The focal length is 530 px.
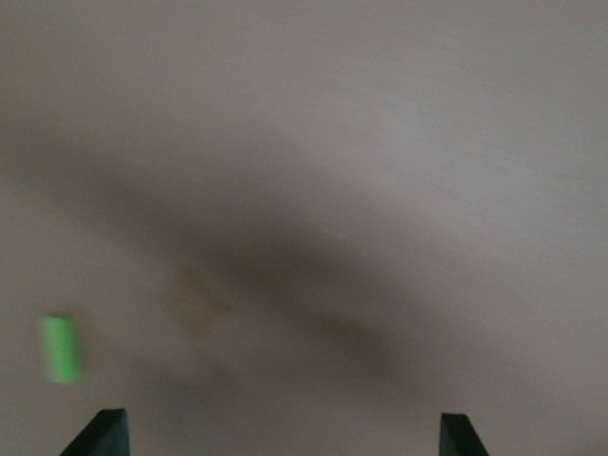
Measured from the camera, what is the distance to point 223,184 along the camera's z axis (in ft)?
0.797

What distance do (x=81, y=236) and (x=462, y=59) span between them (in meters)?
0.191

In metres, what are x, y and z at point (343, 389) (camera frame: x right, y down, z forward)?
(0.018, 0.075, 0.244)

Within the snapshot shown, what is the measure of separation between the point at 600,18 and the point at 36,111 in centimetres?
25.5

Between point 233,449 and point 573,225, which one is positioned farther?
point 233,449

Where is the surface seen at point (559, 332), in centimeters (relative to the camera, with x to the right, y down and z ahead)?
(11.4, 4.7, 23.2)

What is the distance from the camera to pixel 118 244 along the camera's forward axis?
25.0 centimetres

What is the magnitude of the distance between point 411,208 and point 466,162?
31 millimetres

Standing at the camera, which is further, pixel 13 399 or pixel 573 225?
pixel 13 399

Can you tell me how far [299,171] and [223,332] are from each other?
82 mm

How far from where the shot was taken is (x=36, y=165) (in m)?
0.252

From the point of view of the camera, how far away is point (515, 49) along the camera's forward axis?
225 mm

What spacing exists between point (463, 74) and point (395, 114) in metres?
0.034

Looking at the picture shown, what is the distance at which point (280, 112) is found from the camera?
238 millimetres

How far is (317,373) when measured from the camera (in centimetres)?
24.5

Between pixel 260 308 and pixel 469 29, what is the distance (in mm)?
154

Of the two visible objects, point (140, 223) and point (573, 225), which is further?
point (140, 223)

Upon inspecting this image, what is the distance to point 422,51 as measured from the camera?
0.752 feet

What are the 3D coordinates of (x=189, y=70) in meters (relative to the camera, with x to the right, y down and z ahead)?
(-0.051, -0.071, 0.241)

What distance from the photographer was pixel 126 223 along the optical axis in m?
0.249

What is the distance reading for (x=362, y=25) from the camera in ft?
0.758
